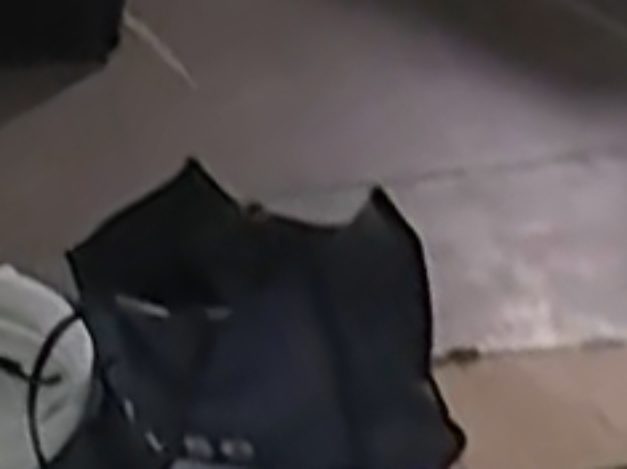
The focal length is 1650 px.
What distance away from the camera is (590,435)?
182.0cm

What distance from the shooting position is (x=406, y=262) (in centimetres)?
121.1

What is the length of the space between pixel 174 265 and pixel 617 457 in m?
0.760

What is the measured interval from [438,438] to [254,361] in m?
0.205

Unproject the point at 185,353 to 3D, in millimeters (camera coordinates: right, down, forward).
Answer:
(-86, 80, 1101)

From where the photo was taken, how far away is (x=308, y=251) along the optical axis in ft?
3.718

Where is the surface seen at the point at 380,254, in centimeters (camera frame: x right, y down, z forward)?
(4.8, 1.5, 119.3)

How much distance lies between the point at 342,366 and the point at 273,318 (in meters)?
0.095

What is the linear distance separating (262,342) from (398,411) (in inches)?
6.45

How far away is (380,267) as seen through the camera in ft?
3.932

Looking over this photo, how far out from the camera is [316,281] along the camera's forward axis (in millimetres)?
1132

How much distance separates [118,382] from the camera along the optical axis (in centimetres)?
121.7

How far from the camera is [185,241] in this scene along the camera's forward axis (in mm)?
1207

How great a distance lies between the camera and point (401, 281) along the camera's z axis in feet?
3.994

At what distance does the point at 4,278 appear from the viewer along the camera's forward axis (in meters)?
1.454

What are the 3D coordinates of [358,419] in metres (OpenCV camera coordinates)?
(0.034, 0.140, 1.238)
